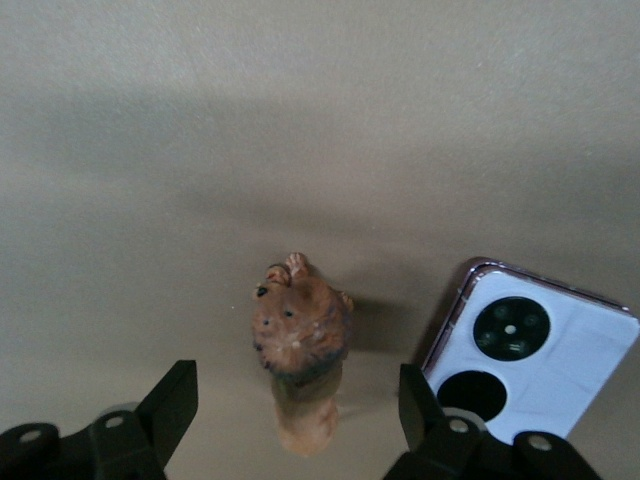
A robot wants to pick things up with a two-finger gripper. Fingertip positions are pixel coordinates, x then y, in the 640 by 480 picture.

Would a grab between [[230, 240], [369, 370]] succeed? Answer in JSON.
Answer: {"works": true}

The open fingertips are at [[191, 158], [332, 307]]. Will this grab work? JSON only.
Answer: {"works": false, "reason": "finger_hits_object"}

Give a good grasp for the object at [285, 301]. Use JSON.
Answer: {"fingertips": [[226, 281], [391, 333]]}

